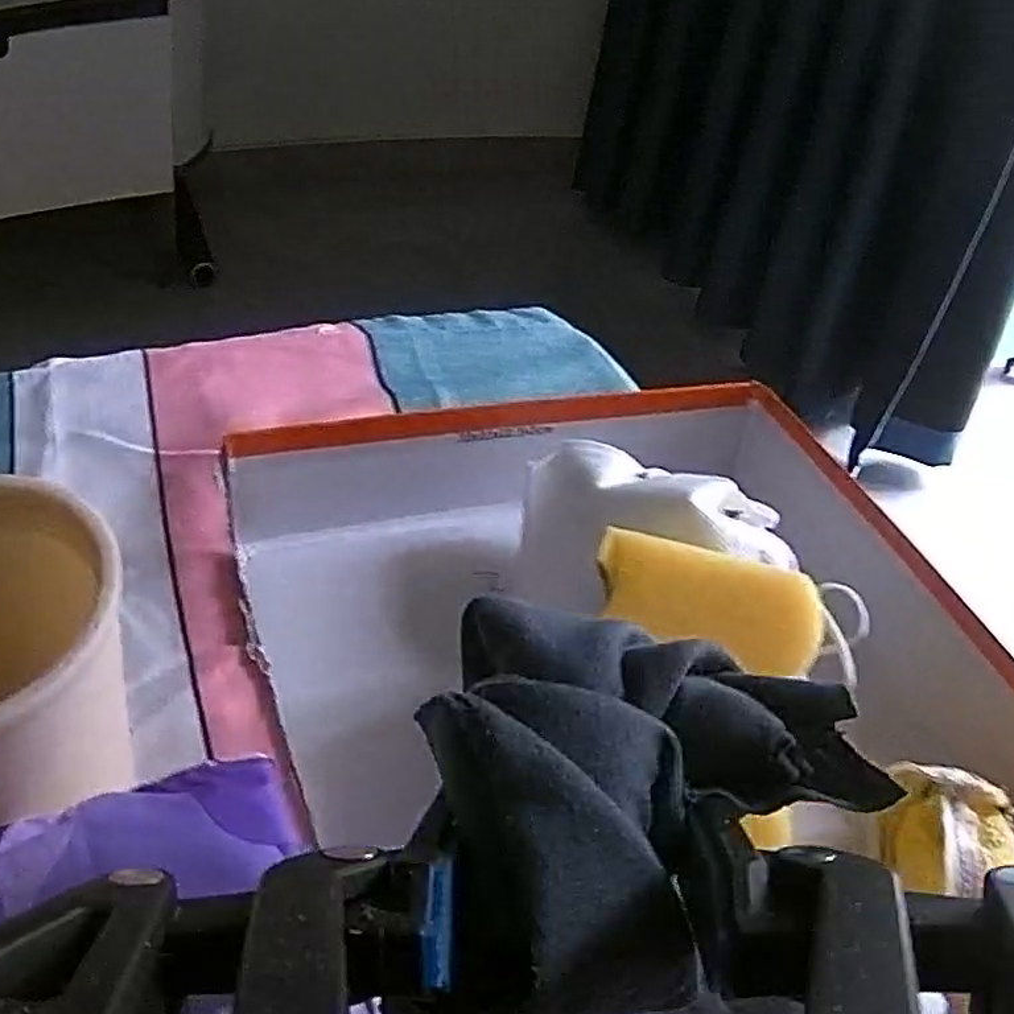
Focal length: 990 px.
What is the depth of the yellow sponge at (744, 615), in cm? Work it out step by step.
Physical span ≈ 7.0 cm
Opposite edges: (601, 578), (830, 637)
Span in pixels = √((830 − 601)² + (637 − 578)²) = 236 px
Depth = focal length × physical span ÷ span in pixels = 990 × 7.0 ÷ 236 = 29.4 cm
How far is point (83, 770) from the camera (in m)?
0.200
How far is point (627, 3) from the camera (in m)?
1.368
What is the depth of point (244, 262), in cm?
131.1
